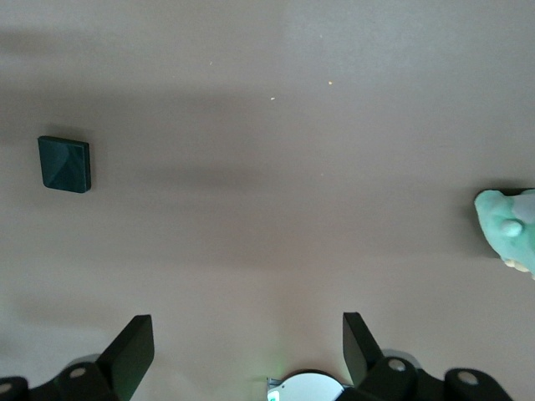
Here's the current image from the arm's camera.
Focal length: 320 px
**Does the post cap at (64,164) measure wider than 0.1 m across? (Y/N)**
N

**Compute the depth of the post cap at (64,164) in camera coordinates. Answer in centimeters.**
50.5 cm

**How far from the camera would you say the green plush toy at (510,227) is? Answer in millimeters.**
421 mm

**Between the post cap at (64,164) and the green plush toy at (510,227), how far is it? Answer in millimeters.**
651 mm

